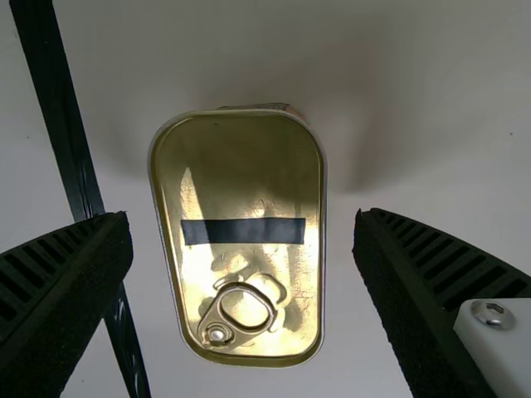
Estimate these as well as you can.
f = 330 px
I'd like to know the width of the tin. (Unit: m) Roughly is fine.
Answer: approximately 0.06 meters
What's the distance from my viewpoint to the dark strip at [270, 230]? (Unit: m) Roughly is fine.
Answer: approximately 0.11 meters
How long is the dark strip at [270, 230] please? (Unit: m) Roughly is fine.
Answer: approximately 0.04 meters
